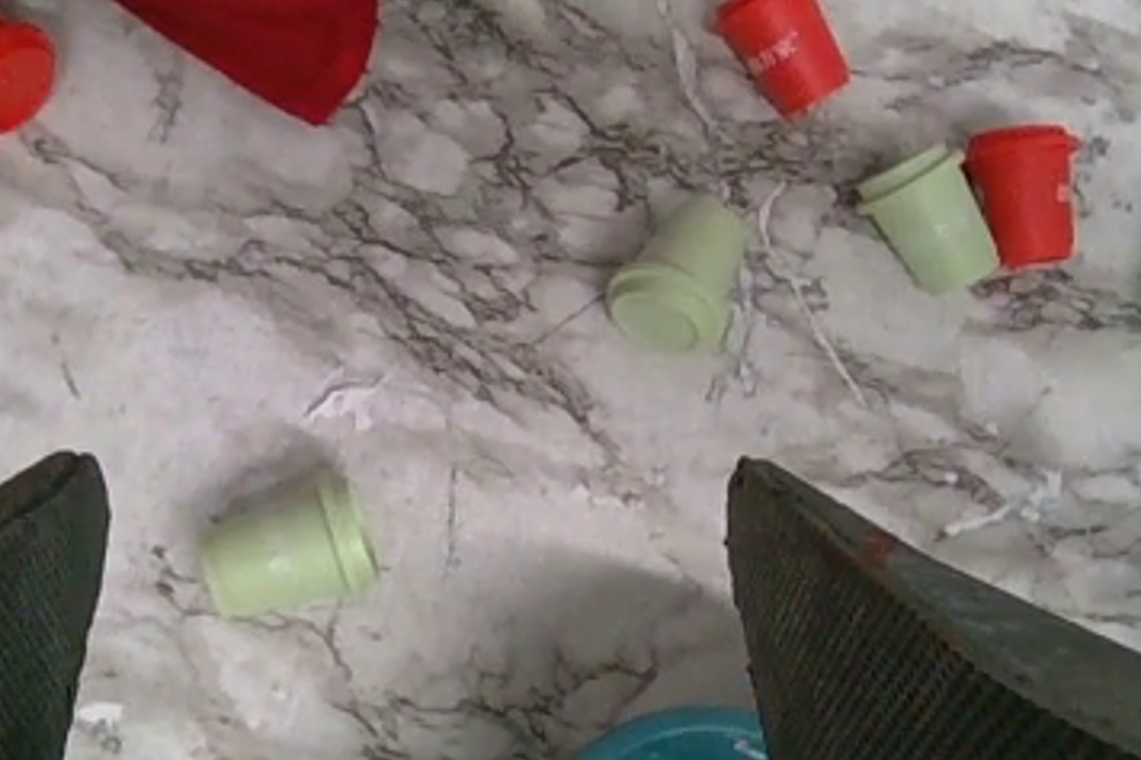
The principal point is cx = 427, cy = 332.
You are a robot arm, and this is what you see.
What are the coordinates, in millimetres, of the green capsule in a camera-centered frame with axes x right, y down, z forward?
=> [-36, 56, 325]
